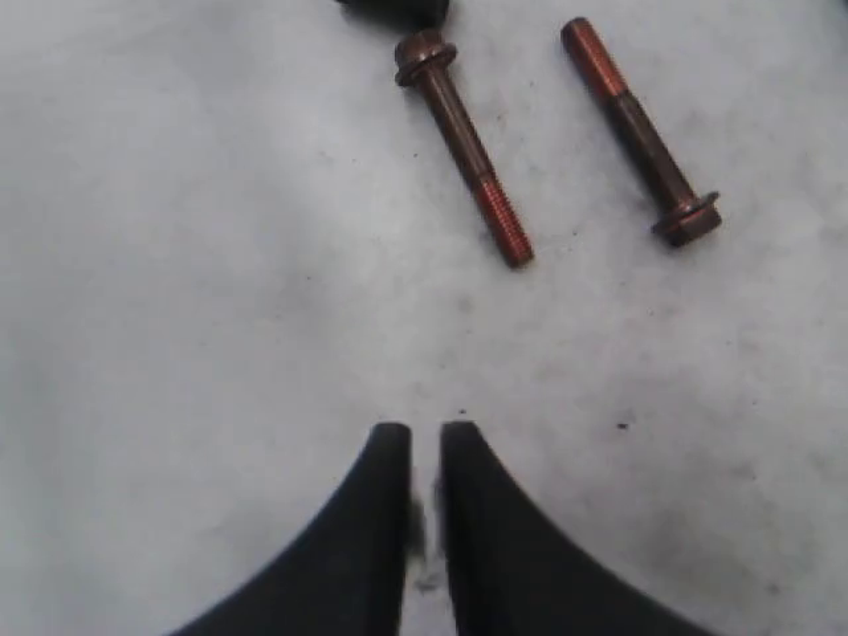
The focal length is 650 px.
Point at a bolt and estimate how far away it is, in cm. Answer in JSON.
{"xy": [687, 217], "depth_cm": 17.9}
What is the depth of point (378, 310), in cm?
19.7
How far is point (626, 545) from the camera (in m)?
0.19
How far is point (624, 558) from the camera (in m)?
0.19
